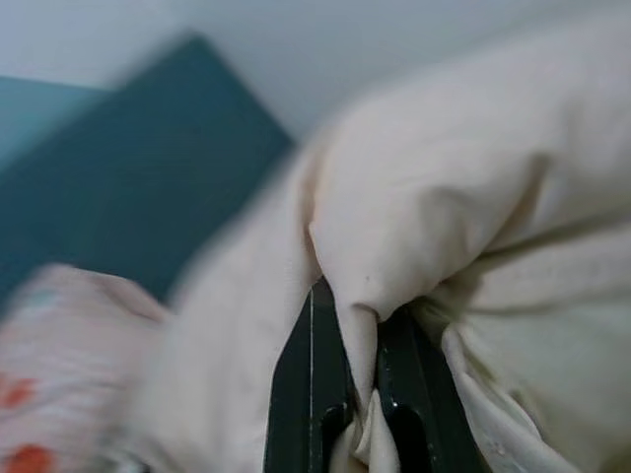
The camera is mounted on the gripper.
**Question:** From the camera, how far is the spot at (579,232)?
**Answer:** Roughly 8.6 cm

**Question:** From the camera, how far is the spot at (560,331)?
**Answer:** Roughly 8.5 cm

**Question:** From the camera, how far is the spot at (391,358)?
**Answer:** Roughly 7.4 cm

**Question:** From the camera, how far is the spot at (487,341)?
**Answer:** Roughly 8.5 cm

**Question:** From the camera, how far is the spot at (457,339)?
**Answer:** Roughly 8.4 cm

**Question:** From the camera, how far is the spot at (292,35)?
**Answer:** Roughly 85.1 cm

